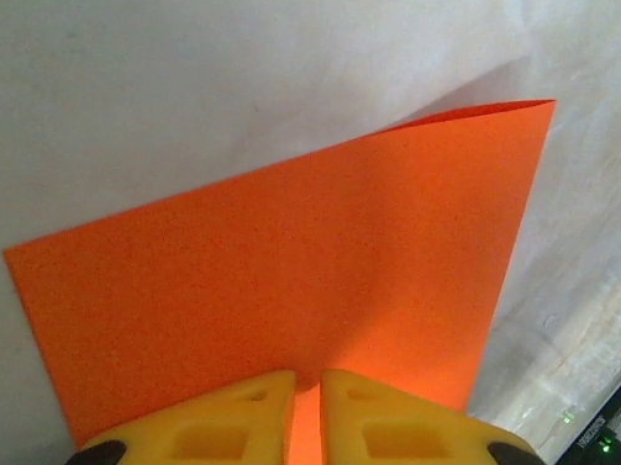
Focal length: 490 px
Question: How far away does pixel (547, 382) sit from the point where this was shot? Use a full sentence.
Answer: Seen from the camera, pixel (547, 382) lies at a depth of 24.6cm.

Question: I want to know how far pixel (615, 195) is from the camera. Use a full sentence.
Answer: Looking through the camera, pixel (615, 195) is about 18.3cm away.

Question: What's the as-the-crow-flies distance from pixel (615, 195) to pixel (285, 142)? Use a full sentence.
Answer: The 3D distance between pixel (615, 195) and pixel (285, 142) comes to 16.5cm.

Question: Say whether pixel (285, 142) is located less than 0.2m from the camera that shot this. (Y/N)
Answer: Y

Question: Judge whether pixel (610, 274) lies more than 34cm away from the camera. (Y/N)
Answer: N

